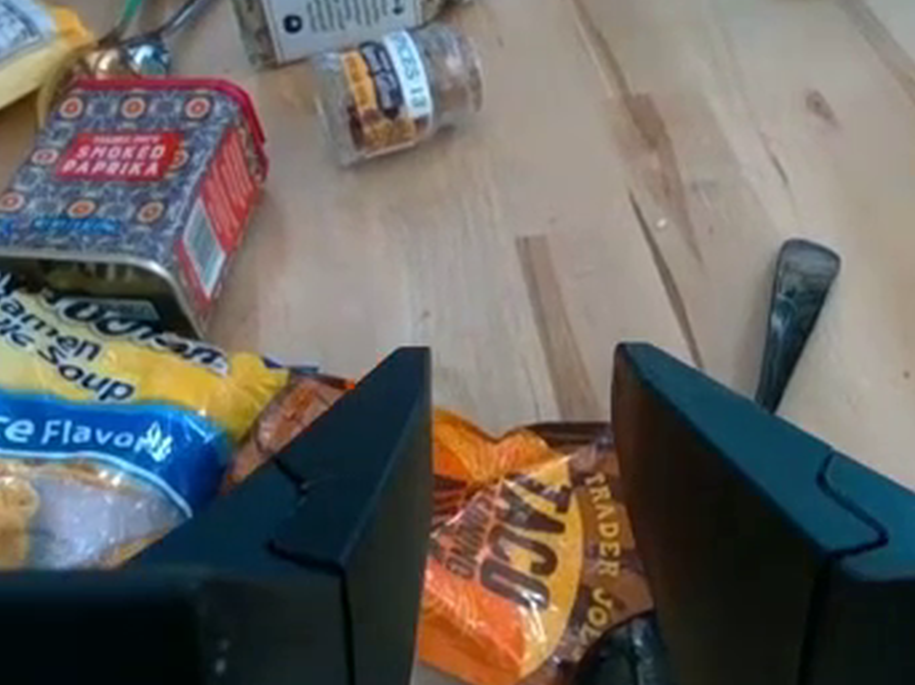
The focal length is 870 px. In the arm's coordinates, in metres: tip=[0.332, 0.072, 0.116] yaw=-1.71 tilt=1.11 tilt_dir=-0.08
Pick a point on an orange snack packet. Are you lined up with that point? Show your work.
Orange snack packet: at (502, 547)
Going straight down, the gripper lands at: (563, 681)
Gap right in the picture ≈ -0.012 m
Gap up in the picture ≈ 0.030 m
Picture right, in the arm's axes = (cos(yaw), sin(yaw)) = (cos(-1.71), sin(-1.71)) = (-0.139, -0.990)
Picture up, in the arm's axes = (-sin(yaw), cos(yaw)) = (0.990, -0.139)
Move = gap right * picture right + gap up * picture up = -0.012 * (-0.139, -0.990) + 0.030 * (0.990, -0.139) = (0.031, 0.008) m
New position = tip + move = (0.332, 0.072) + (0.031, 0.008) = (0.363, 0.080) m
Distance to move = sqrt(0.031^2 + 0.008^2) = 0.032 m
Lined up (within 0.02 m)? 0.032 >= 0.02, so no
